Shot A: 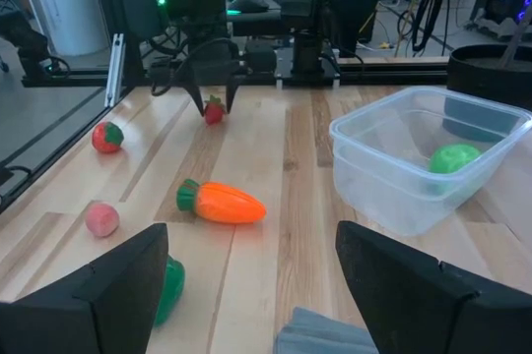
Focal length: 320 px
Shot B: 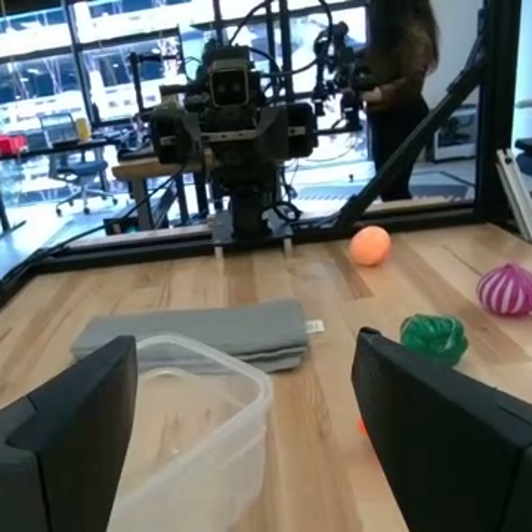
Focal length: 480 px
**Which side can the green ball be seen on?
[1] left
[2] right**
[2]

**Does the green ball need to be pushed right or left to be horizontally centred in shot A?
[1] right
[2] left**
[2]

